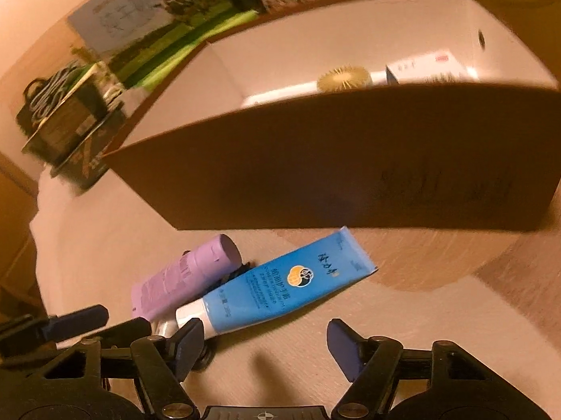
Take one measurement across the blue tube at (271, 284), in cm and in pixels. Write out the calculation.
Real size ≈ 4.0 cm
Edges: (262, 264), (285, 314)
Size in pixels = √((285 − 262)² + (314 − 264)²) = 55 px
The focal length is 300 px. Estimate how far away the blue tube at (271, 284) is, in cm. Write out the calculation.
Depth = focal length × real size ÷ size in pixels = 300 × 4.0 ÷ 55 = 21.8 cm
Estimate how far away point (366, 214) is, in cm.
20.0
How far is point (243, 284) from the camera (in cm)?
20.6
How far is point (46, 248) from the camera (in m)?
0.487
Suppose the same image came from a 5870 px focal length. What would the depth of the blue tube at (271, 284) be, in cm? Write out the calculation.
Depth = focal length × real size ÷ size in pixels = 5870 × 4.0 ÷ 55 = 426.9 cm
